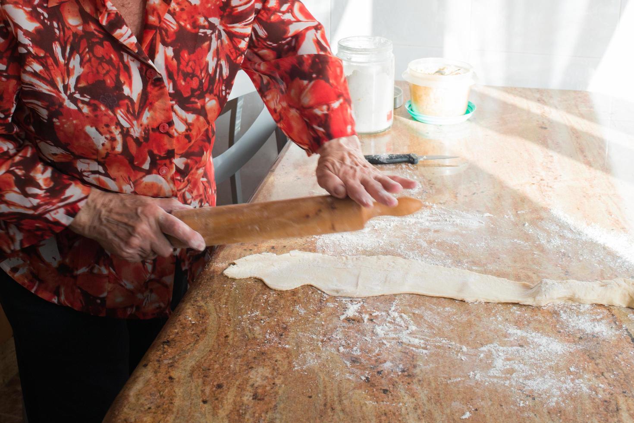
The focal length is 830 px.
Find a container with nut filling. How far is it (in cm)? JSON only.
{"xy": [439, 86], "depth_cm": 147.1}
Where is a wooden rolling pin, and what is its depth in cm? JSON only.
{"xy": [285, 218], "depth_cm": 107.0}
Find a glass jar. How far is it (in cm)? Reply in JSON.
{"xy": [369, 80], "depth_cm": 143.7}
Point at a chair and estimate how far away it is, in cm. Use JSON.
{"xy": [245, 141], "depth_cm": 156.2}
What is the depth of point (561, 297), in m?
1.079
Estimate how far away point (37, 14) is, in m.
0.978
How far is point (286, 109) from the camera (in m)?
1.193
